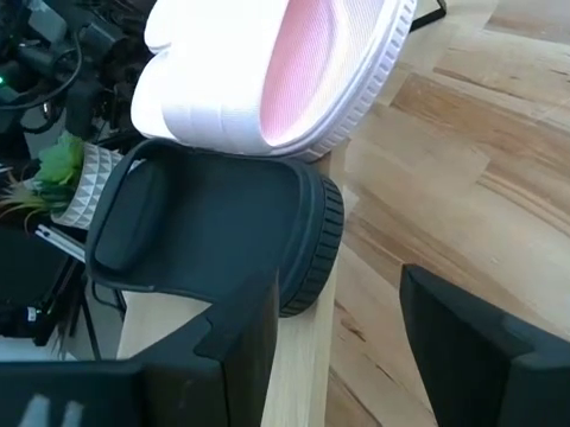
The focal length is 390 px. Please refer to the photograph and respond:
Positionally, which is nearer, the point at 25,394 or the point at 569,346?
the point at 25,394

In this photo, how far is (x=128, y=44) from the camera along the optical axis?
48.2cm

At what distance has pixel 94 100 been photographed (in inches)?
18.07

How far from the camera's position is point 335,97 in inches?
6.74

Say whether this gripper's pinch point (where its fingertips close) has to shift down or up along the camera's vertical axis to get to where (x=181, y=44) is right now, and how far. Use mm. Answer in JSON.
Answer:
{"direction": "up", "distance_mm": 110}

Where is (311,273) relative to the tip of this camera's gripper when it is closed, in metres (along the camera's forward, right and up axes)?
(0.050, -0.006, -0.006)

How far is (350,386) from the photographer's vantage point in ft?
1.050

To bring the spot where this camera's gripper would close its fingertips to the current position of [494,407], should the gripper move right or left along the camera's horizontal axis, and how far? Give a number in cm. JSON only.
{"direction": "right", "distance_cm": 1.7}

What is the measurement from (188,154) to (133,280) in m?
0.087

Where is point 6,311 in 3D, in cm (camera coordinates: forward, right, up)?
(80.5, -56.2, -19.8)

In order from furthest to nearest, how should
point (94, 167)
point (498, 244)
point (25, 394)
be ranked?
1. point (94, 167)
2. point (498, 244)
3. point (25, 394)

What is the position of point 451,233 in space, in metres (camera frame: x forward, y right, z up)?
(0.294, 0.131, -0.015)

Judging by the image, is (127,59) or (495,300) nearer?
(495,300)

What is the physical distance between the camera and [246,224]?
19.5 cm

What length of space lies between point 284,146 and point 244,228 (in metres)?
0.046

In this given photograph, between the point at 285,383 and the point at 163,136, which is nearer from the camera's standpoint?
the point at 285,383

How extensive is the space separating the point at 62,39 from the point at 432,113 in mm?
434

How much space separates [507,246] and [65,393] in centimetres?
28.8

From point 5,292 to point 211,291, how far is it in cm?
80.1

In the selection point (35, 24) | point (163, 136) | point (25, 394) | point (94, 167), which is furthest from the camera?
point (94, 167)

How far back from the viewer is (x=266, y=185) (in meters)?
0.190

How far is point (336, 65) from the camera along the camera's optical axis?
0.182 metres

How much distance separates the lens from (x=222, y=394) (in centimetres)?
5.8

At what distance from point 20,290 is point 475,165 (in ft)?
2.919

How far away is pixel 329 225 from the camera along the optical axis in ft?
0.526

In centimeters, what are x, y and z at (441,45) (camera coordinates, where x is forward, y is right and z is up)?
(34.8, 14.5, 15.6)

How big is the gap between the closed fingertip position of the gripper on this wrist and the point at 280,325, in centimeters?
9.5
